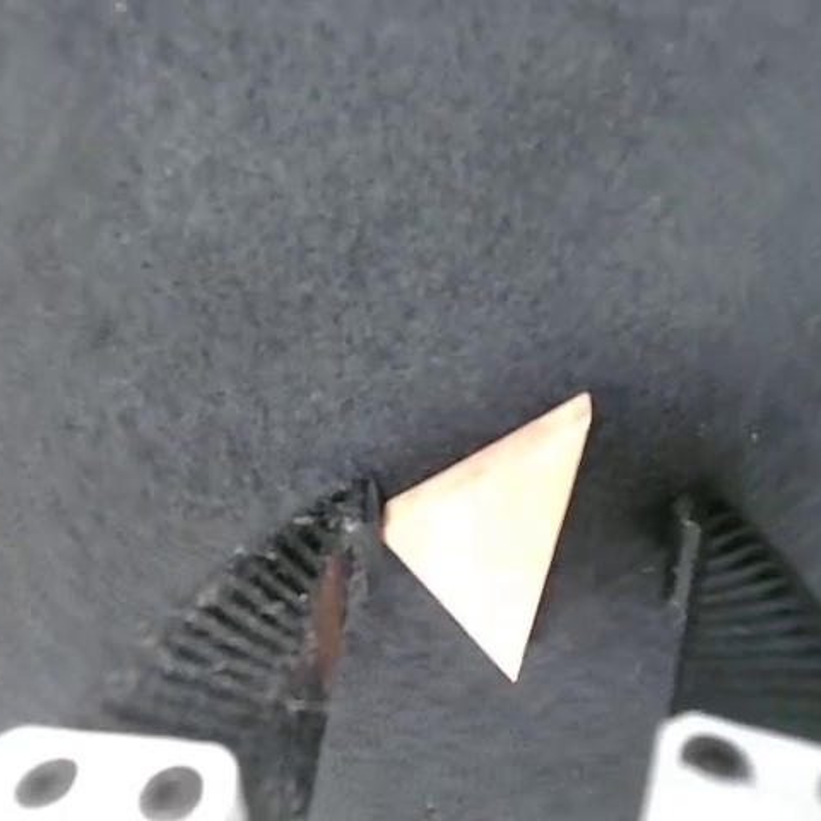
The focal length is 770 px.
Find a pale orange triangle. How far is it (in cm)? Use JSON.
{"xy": [495, 522], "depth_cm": 11.7}
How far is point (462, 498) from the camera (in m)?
0.116
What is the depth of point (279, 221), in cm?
9.8
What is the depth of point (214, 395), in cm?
10.8
